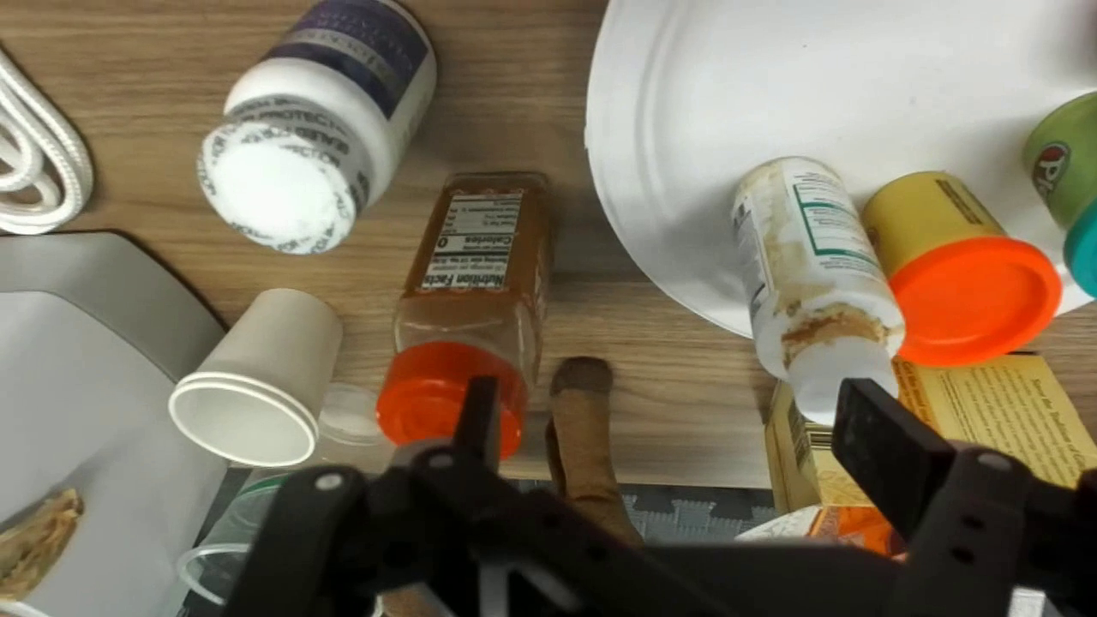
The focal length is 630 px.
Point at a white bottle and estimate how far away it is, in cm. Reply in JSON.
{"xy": [828, 328], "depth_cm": 17.6}
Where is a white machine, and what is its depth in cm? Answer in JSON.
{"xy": [108, 331], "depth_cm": 26.1}
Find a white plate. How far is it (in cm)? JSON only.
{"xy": [893, 88], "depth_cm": 20.7}
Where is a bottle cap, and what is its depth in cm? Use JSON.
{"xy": [284, 161], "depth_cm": 15.1}
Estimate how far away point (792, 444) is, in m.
0.28
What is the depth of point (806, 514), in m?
0.25
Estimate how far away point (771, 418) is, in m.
0.33
